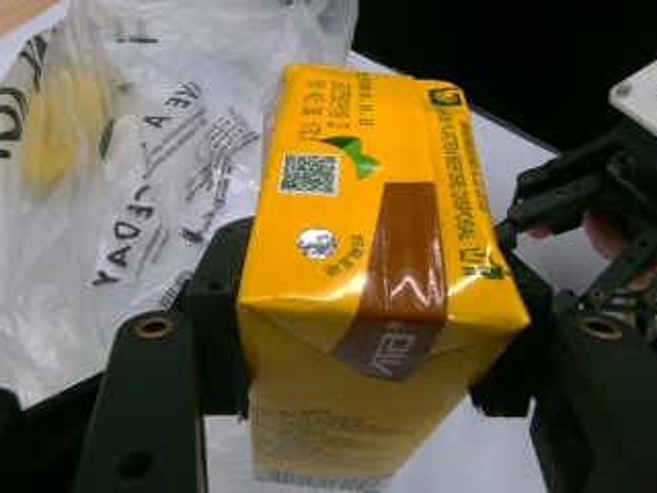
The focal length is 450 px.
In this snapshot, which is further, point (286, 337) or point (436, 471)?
point (436, 471)

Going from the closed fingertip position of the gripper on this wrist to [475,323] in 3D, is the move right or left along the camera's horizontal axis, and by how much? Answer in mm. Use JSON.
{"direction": "right", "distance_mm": 20}

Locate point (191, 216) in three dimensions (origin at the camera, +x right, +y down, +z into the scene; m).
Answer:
(-0.086, -0.019, 0.275)

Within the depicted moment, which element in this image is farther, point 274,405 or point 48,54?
point 48,54

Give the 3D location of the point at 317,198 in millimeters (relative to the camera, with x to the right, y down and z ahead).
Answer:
(-2, -9, 81)

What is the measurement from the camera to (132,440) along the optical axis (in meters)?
0.051

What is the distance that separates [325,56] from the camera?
0.304m

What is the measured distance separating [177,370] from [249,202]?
0.237m

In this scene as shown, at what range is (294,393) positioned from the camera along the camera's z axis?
0.090m

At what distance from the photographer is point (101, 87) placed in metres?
0.245

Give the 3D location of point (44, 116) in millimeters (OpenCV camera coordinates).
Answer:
(-146, -67, 220)

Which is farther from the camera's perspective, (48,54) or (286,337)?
(48,54)

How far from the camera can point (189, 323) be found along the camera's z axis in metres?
0.073

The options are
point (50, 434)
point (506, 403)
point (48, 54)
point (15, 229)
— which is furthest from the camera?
point (48, 54)

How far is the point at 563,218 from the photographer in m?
0.263

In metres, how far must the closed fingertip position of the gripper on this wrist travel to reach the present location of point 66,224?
0.186

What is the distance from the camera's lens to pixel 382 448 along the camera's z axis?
0.121 meters

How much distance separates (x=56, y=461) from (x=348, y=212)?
6.0 cm

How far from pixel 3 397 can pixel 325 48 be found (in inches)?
11.66

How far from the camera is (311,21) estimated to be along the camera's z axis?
30.8 cm

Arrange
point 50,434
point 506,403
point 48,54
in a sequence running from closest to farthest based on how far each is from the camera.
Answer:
point 50,434 → point 506,403 → point 48,54

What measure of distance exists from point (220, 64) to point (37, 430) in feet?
1.018

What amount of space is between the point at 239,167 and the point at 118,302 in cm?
12.3

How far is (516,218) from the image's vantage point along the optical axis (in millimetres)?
257

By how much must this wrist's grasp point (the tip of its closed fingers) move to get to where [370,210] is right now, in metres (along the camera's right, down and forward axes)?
(0.004, -0.008, -0.031)

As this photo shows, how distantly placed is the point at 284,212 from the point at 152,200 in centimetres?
21.5

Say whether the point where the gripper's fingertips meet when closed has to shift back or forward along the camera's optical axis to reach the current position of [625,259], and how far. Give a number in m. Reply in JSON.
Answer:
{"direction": "forward", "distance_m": 0.116}
